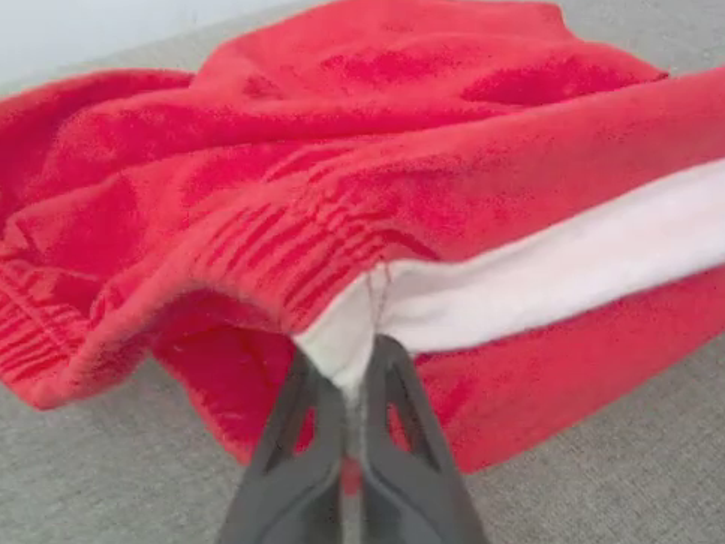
From this vantage point, how far off is point <349, 69> (cm)? Leave out the unit.
Answer:
28
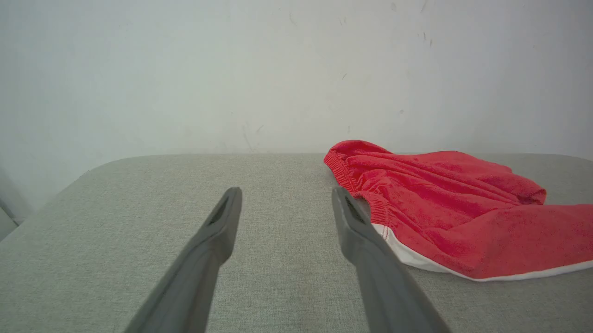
From this vantage point, how far off is point <67, 255> (cm)? Leave out the unit.
Answer:
23
